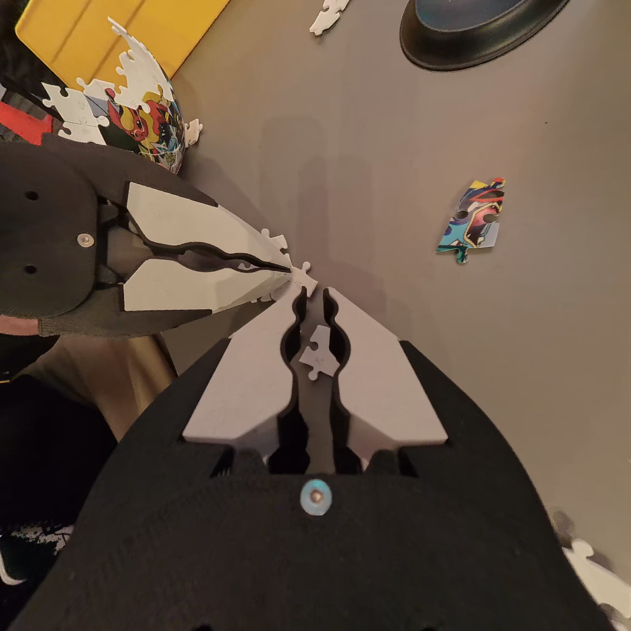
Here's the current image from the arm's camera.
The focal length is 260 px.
Q: Is the half-built puzzle ball @ (x=147, y=119) less than 30 cm away from where the picture was taken?
1. No
2. Yes
A: 2.
Q: Compute the depth of the spot at (x=275, y=56) in camera coordinates.
1. 6 cm
2. 12 cm
3. 23 cm
4. 3 cm
A: 3.
Q: 9 cm: is the spot at (x=312, y=464) farther than that from the camera?
1. No
2. Yes
A: 2.
Q: Estimate depth: the spot at (x=394, y=169).
1. 5 cm
2. 2 cm
3. 16 cm
4. 9 cm
A: 3.
Q: Between the spot at (x=600, y=339) and the spot at (x=388, y=13), what's closest to the camera?
1. the spot at (x=388, y=13)
2. the spot at (x=600, y=339)
A: 2.
